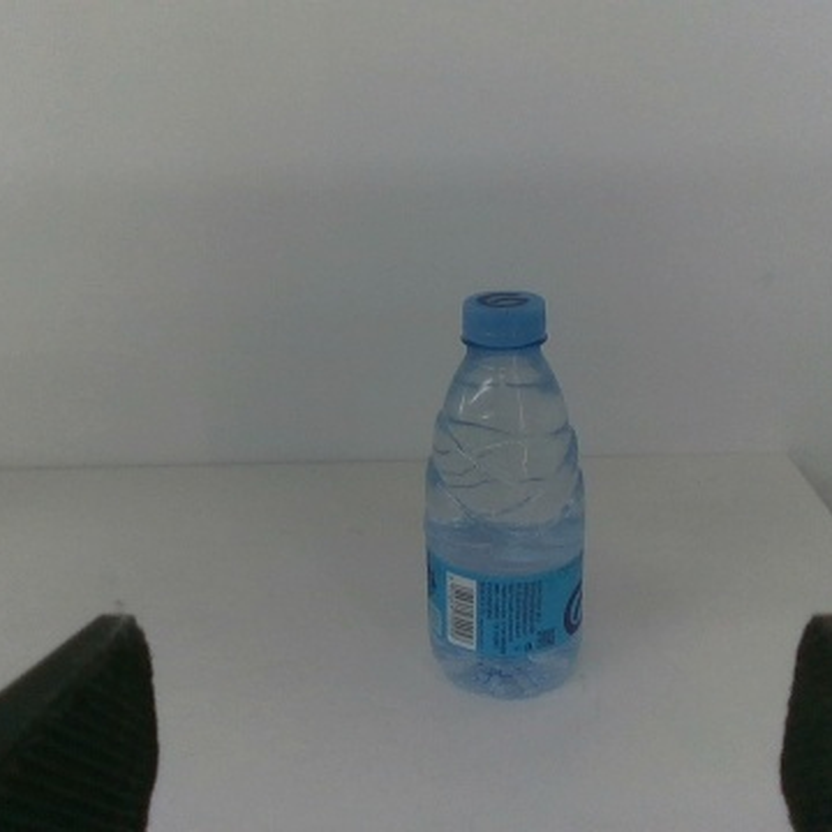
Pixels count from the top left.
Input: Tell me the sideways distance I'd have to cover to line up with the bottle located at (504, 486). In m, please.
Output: Right by 0.027 m.
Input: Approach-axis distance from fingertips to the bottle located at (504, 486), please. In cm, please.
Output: Approximately 26.1 cm.
